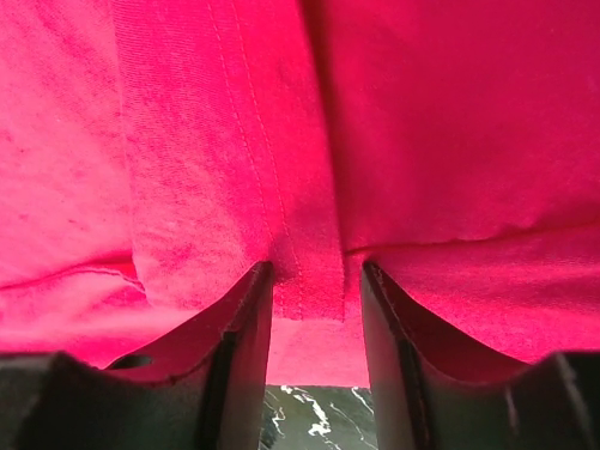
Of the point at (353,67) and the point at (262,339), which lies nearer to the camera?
It's the point at (353,67).
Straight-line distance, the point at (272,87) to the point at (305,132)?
It comes to 0.5 inches.
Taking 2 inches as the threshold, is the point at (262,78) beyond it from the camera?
Yes
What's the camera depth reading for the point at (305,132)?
Depth: 4.6 inches.
